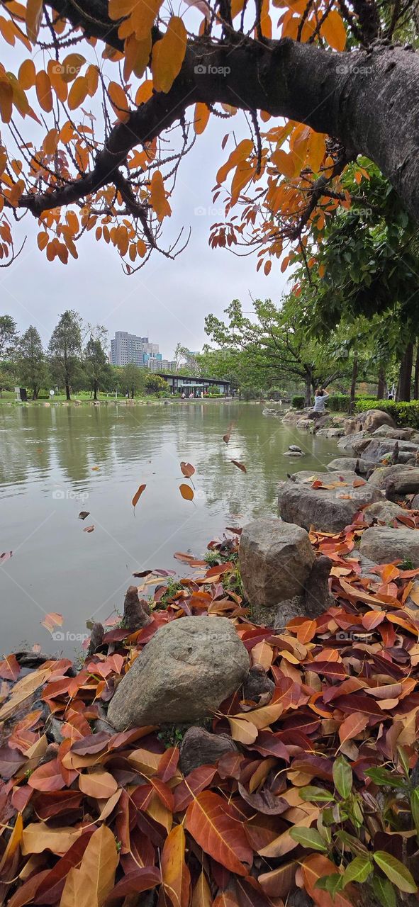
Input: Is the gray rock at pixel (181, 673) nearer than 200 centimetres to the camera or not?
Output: yes
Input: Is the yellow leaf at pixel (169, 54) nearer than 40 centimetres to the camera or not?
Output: no
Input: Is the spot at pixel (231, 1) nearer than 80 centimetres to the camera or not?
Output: no
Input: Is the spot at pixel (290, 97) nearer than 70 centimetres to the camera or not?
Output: no
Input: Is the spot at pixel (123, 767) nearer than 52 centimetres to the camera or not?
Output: no
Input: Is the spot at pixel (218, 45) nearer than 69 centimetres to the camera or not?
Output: no
